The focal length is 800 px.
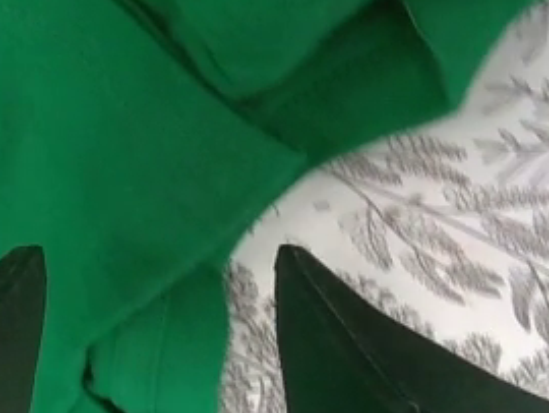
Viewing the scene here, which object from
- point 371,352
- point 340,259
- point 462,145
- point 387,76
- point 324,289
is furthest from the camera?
point 340,259

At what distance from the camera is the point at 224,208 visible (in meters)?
0.16

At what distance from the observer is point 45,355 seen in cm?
19.3

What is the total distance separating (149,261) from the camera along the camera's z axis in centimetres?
16.8

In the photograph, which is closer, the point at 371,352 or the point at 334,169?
the point at 371,352

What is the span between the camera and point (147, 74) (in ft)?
0.47

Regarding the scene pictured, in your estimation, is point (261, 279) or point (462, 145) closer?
point (462, 145)

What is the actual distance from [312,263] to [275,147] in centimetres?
2.4

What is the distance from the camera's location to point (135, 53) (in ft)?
0.47

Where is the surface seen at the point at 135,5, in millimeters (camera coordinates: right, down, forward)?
(-24, -35, 135)

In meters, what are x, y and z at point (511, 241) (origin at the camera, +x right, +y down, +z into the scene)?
(0.048, 0.007, 0.174)

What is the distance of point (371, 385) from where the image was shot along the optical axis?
0.09 metres

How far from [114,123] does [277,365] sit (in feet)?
0.27

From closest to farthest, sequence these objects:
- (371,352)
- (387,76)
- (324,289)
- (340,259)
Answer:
1. (371,352)
2. (324,289)
3. (387,76)
4. (340,259)

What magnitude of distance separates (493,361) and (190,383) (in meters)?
0.07

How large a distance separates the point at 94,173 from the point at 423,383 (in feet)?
0.31

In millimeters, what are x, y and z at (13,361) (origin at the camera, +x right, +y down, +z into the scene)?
(-39, 23, 117)

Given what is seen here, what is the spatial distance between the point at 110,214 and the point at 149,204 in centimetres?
1.0

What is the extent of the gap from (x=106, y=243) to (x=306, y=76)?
5.8 centimetres

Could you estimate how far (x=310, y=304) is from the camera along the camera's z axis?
11.6 cm

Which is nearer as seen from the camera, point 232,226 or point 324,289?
point 324,289

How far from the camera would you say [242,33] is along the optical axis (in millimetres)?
123

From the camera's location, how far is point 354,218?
0.17 m
